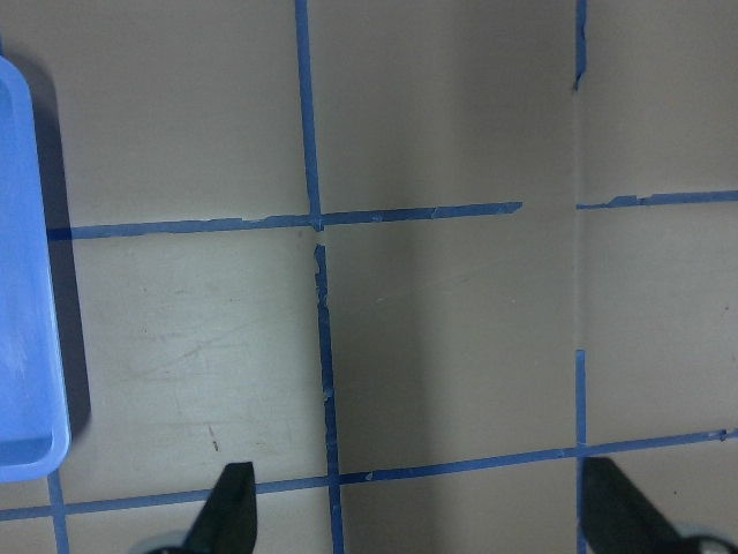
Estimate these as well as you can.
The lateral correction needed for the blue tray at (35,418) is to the left.
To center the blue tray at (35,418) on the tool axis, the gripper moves 12 inches to the left and 4 inches down.
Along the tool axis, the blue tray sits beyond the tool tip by 11 inches.
